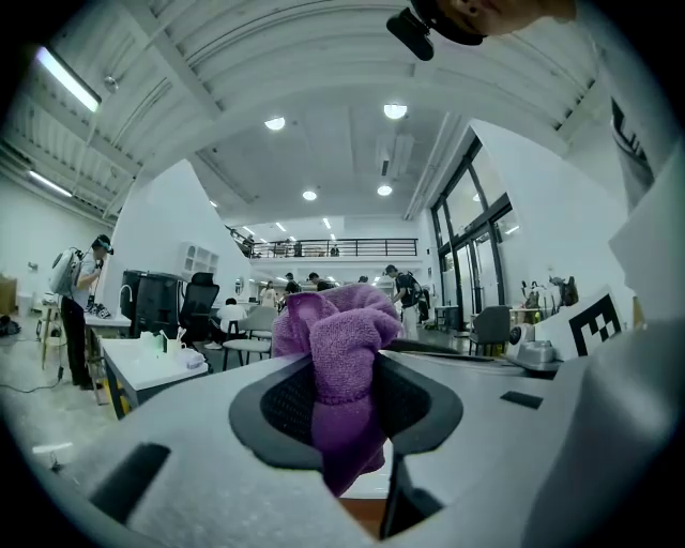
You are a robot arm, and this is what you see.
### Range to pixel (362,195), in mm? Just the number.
5169

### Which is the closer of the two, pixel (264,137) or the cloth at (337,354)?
cloth at (337,354)

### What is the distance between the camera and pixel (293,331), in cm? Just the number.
10.4

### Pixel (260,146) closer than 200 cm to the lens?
no

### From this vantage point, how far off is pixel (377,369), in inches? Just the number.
3.5

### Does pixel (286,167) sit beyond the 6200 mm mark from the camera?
no

